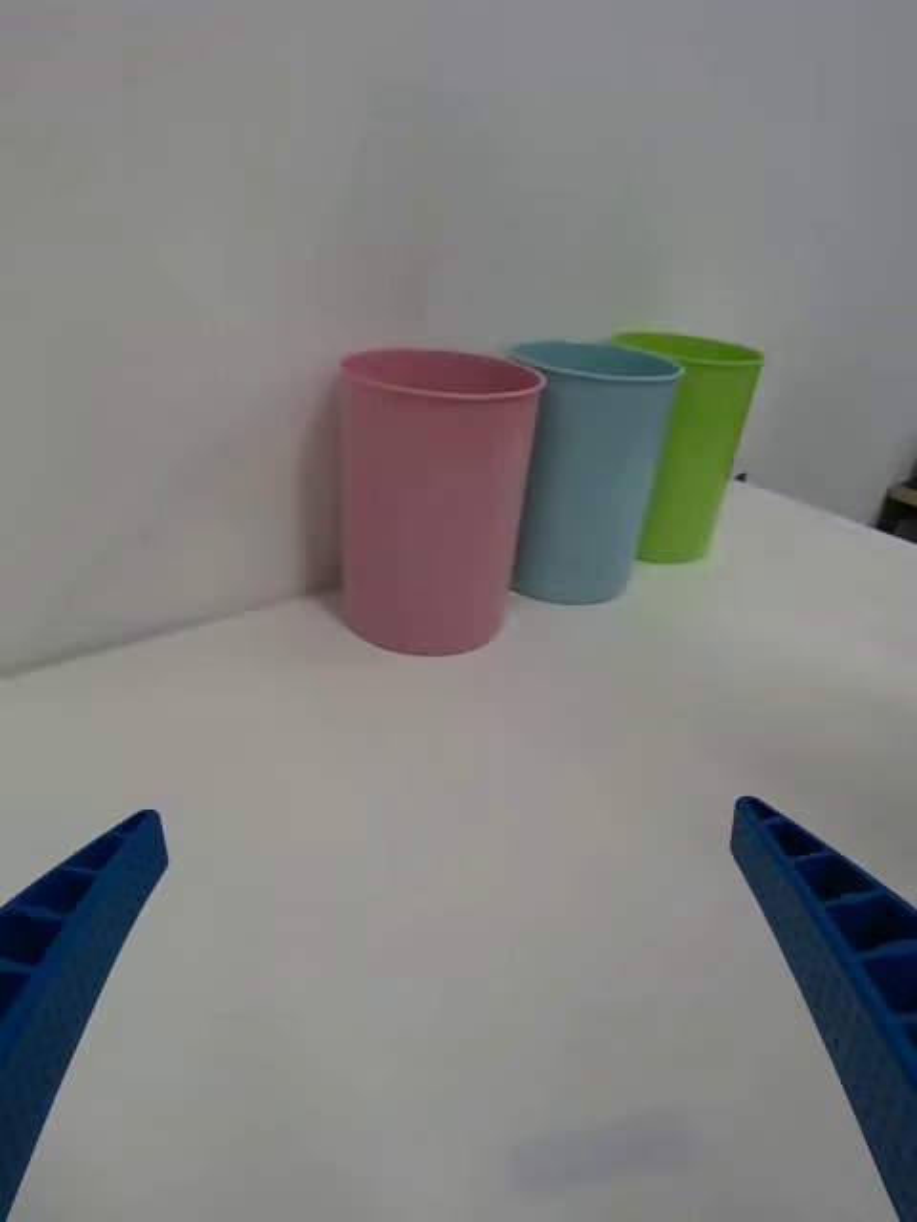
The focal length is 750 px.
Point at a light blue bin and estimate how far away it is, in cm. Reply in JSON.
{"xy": [600, 430], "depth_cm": 65.3}
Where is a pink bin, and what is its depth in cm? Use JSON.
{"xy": [434, 472], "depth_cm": 55.9}
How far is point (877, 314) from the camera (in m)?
1.156
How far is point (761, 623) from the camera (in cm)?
73.9
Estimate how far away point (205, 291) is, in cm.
54.5
